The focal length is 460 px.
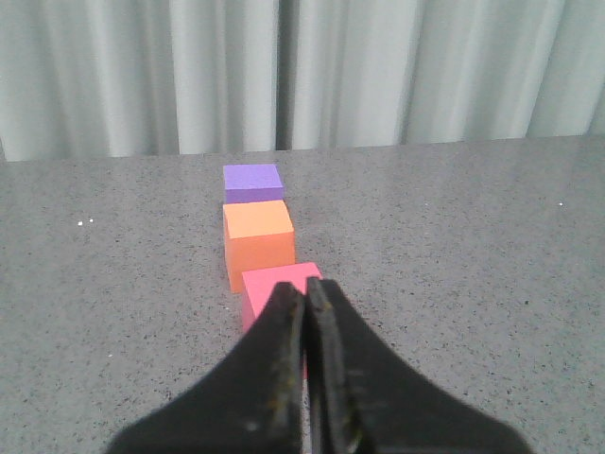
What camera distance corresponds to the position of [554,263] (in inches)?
19.54

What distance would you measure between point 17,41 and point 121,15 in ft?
0.435

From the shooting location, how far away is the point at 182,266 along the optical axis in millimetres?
459

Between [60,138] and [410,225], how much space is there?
50.8cm

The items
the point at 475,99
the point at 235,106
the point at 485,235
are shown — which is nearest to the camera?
the point at 485,235

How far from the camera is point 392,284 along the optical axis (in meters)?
0.453

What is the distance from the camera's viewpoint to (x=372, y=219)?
1.822ft

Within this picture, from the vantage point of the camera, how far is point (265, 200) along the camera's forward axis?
49.4cm

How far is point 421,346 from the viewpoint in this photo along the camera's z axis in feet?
1.258

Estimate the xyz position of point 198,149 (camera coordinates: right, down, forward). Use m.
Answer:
(-0.158, -0.085, 0.703)

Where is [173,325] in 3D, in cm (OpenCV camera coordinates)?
(-10.8, 10.0, 38.9)

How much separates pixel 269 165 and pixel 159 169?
19.3cm

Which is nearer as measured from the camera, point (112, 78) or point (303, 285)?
point (303, 285)

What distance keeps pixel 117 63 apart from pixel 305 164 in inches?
11.38

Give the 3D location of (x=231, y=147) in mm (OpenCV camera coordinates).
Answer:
(-116, -95, 746)

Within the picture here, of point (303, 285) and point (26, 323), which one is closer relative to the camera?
point (303, 285)

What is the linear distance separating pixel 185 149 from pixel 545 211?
50.6 cm

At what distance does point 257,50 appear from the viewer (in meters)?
0.660

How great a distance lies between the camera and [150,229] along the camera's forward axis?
0.514 meters

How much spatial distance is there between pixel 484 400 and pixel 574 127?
712mm

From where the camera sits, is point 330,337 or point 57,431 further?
point 57,431

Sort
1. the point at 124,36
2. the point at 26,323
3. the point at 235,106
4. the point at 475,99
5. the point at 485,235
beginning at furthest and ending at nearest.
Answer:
the point at 475,99, the point at 235,106, the point at 124,36, the point at 485,235, the point at 26,323

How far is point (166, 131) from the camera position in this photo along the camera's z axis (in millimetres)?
711
